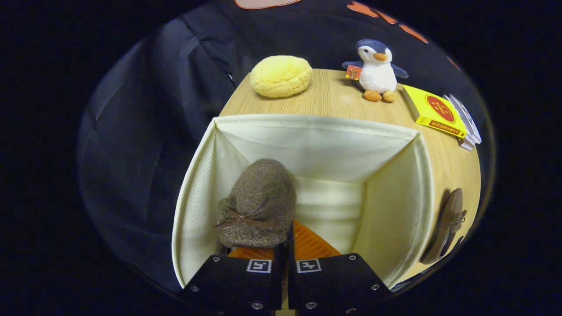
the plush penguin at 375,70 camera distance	234 millimeters.
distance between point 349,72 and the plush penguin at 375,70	78 millimeters.
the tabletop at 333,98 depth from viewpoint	333 millimeters.
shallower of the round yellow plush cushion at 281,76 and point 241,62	The round yellow plush cushion at 281,76.
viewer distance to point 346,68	281 millimeters.
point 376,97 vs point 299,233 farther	Point 376,97.
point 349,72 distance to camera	285 millimeters.
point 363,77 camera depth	275 millimeters.
